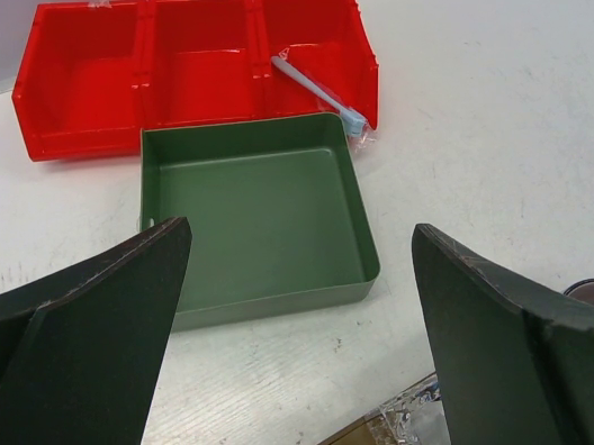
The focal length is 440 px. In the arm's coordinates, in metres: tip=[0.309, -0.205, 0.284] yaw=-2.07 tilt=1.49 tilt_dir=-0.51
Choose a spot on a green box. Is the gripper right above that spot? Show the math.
Green box: at (267, 192)
Spot straight below the gripper: (291, 381)
Offset right in the picture ~ -0.033 m
Offset up in the picture ~ 0.182 m
Picture right, in the arm's axes = (cos(yaw), sin(yaw)) = (cos(-2.07), sin(-2.07)) = (-0.479, -0.878)
Picture up, in the arm's axes = (-sin(yaw), cos(yaw)) = (0.878, -0.479)
Move = offset right * picture right + offset up * picture up = -0.033 * (-0.479, -0.878) + 0.182 * (0.878, -0.479) = (0.176, -0.058) m
New position = tip + move = (0.309, -0.205) + (0.176, -0.058) = (0.485, -0.263) m
Distance to move = sqrt(0.176**2 + (-0.058)**2) = 0.185 m
Lined up (within 0.02 m)? 0.185 >= 0.02, so no
